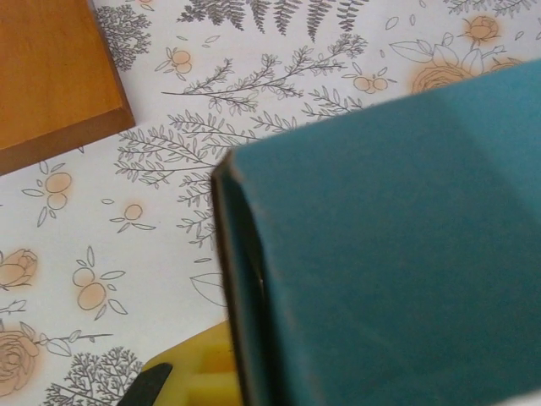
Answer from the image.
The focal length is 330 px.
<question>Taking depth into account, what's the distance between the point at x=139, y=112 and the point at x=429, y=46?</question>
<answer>Roughly 17.4cm.</answer>
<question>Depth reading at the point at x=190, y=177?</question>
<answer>Roughly 16.8cm.</answer>
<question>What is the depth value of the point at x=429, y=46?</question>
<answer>Roughly 19.6cm.</answer>
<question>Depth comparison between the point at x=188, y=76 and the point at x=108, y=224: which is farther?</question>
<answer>The point at x=188, y=76.</answer>
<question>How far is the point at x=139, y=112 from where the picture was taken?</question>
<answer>Roughly 17.9cm.</answer>
